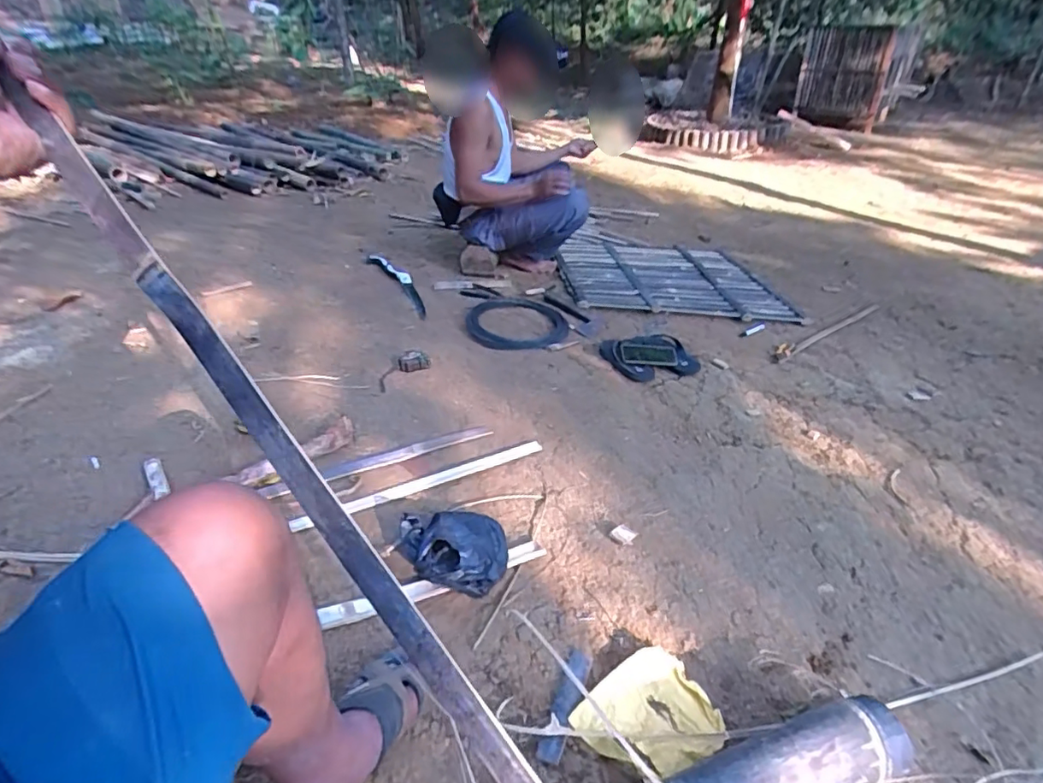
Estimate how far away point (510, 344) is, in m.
1.825
